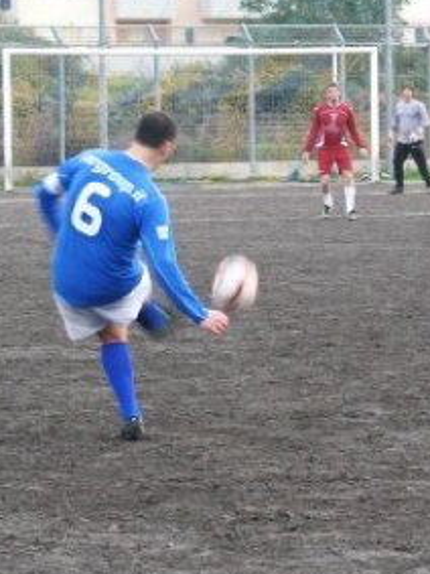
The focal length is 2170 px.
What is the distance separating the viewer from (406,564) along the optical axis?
7732mm

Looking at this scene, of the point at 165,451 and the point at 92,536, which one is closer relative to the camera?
the point at 92,536

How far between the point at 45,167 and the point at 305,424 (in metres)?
34.4

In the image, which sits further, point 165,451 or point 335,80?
point 335,80

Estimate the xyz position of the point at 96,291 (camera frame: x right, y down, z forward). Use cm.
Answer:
(-59, 2, 1080)

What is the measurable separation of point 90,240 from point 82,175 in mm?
322

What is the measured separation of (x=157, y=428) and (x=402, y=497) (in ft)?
7.88

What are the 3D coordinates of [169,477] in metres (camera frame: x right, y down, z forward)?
(-0.20, 0.85, 9.72)

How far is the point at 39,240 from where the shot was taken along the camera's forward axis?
26.7 meters

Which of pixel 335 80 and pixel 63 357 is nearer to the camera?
pixel 63 357

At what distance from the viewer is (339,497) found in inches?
360

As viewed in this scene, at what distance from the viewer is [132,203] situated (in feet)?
34.3

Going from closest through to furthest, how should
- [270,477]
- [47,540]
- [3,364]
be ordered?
[47,540] → [270,477] → [3,364]

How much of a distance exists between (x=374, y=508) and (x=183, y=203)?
27.8 m

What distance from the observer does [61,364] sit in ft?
46.3

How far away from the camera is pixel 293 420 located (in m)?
11.5

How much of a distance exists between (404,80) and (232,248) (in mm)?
25758

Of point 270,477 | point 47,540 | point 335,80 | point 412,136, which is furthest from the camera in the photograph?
point 335,80

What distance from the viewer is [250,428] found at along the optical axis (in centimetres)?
1122

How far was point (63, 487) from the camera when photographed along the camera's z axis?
9.44m

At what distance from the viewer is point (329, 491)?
9.31 meters

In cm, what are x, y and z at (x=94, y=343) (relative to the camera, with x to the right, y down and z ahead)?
(-84, 40, 1511)

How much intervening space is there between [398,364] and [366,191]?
89.1 feet
